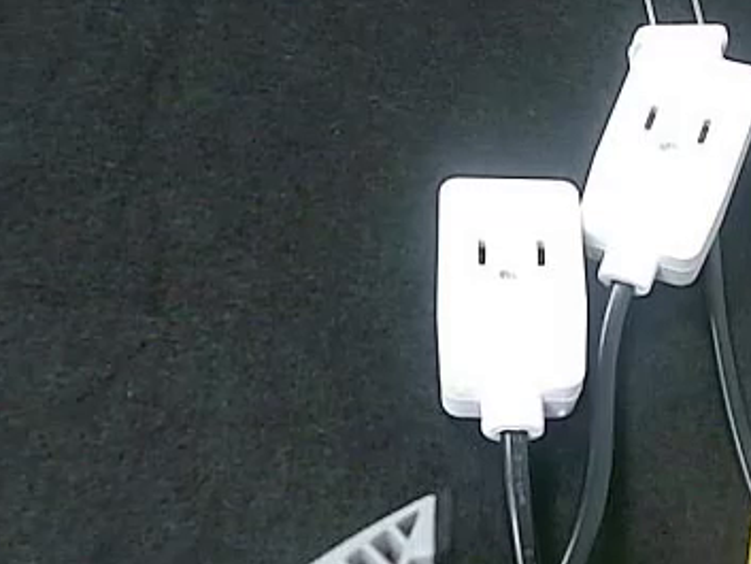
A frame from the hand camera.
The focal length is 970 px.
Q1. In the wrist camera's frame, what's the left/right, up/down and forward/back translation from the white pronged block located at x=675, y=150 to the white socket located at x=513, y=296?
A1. Left 3.5 cm, down 3.2 cm, back 1.6 cm

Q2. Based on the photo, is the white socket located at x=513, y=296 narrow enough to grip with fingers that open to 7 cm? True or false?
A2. True

